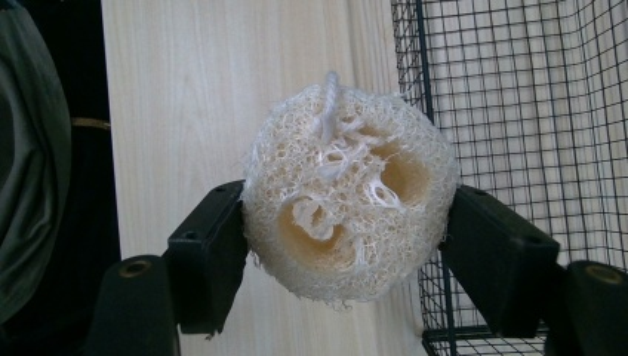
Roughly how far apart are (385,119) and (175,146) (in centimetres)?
23.6

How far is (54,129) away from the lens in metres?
0.359

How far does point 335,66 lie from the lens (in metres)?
0.265

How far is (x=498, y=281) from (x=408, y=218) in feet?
0.076

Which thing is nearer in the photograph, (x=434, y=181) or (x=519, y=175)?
(x=434, y=181)

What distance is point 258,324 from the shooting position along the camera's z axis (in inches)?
10.31

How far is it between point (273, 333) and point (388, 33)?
26.2 centimetres

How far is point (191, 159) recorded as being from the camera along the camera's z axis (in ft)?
0.882

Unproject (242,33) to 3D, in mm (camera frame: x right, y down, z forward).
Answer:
(-60, -121, 270)

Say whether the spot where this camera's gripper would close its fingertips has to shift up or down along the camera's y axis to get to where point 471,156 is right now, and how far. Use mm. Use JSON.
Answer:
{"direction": "up", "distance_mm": 23}

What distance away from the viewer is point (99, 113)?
0.393 m

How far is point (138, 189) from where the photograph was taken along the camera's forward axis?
10.63 inches

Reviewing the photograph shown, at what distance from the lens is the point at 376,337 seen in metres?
0.256

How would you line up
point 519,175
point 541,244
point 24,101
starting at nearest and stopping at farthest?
point 541,244
point 519,175
point 24,101

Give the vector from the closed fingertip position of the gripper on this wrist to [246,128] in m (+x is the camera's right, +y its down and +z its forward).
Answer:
(-0.064, -0.048, 0.155)

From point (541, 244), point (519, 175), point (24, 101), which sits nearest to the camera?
point (541, 244)

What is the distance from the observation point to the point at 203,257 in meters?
0.066

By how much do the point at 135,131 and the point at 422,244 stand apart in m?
0.269

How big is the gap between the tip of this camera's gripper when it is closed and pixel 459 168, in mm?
181

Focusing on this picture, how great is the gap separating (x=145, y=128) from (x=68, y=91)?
0.649ft

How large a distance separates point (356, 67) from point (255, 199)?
0.703 feet

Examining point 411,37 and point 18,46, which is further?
point 18,46

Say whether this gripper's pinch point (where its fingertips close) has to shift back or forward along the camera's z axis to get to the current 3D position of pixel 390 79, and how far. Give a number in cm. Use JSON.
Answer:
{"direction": "forward", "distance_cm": 15.0}

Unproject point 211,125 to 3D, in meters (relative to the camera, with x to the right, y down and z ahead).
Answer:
(-0.086, -0.044, 0.269)

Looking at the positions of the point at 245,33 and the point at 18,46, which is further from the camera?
the point at 18,46

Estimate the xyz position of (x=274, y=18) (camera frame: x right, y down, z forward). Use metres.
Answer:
(-0.032, -0.133, 0.269)

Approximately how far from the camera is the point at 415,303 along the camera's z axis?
0.256 metres
